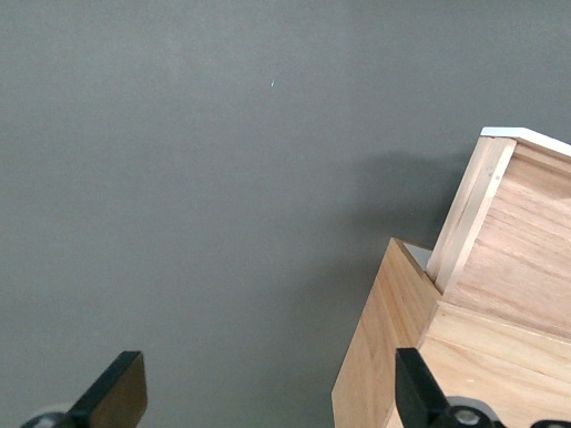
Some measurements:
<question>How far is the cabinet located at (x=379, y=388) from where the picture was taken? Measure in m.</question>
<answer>Roughly 0.448 m</answer>
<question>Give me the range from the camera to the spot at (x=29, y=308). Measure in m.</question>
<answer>Roughly 0.627 m</answer>
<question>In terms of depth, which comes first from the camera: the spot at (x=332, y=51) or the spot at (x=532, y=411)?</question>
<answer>The spot at (x=532, y=411)</answer>
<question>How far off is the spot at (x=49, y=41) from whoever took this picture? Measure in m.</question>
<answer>Roughly 0.534 m</answer>
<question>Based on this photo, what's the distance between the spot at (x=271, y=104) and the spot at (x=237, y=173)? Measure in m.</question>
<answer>Roughly 0.098 m</answer>
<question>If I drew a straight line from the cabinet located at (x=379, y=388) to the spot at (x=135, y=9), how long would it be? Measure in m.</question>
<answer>Roughly 0.519 m</answer>
